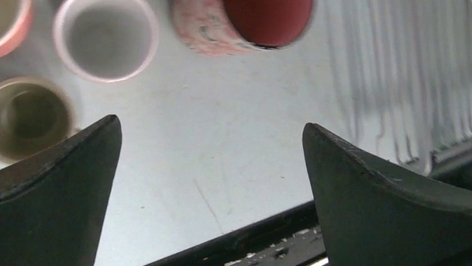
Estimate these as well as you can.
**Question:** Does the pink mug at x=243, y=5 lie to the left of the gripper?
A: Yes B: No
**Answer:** B

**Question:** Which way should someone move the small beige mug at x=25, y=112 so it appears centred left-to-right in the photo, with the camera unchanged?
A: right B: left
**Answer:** A

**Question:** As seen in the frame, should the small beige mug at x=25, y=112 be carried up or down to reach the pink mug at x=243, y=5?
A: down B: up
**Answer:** B

